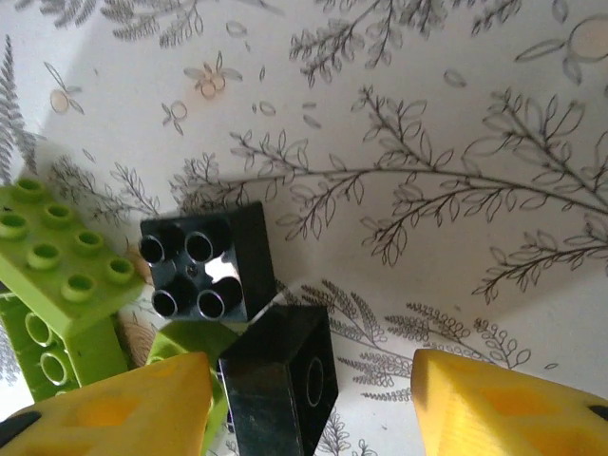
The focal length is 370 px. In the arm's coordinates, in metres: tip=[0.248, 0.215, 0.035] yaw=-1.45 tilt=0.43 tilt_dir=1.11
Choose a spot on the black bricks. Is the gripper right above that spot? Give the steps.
Black bricks: pixel (204, 260)
Going straight down, the gripper lands at: (311, 369)
Error right in the image ≈ -0.029 m
Error up in the image ≈ 0.026 m
Image right, in the arm's axes = (cos(yaw), sin(yaw)) = (cos(-1.45), sin(-1.45)) = (0.121, -0.993)
Image up, in the arm's axes = (-sin(yaw), cos(yaw)) = (0.993, 0.121)
Move = error right × image right + error up × image up = -0.029 × (0.121, -0.993) + 0.026 × (0.993, 0.121) = (0.022, 0.032) m
New position = tip + move = (0.248, 0.215) + (0.022, 0.032) = (0.270, 0.247) m
Length of the move = √(0.022² + 0.032²) = 0.039 m
Lined up (within 0.02 m)? 0.039 ≥ 0.02, so no
